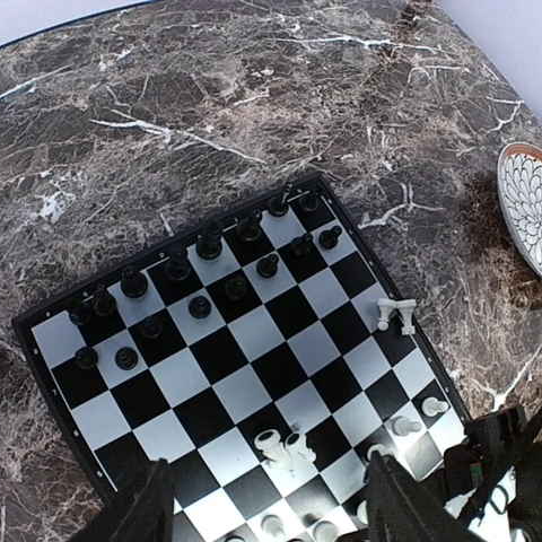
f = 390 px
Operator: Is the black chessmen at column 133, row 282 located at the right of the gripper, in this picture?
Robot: No.
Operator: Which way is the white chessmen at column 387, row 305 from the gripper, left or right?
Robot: Right.
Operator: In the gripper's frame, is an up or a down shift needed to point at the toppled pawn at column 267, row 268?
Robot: Down.
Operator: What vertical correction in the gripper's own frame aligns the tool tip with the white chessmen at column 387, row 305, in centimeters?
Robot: Down: 5.5 cm.
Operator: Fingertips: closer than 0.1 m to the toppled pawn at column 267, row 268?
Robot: No.
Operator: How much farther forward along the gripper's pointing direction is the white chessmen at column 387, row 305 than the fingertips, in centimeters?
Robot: 19.5 cm.
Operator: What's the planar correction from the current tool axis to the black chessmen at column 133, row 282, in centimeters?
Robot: Left: 9.1 cm, then down: 2.4 cm.
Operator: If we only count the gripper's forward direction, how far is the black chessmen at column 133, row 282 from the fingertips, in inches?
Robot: 6.7 in.
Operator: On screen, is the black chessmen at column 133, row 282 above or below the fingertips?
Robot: Above.
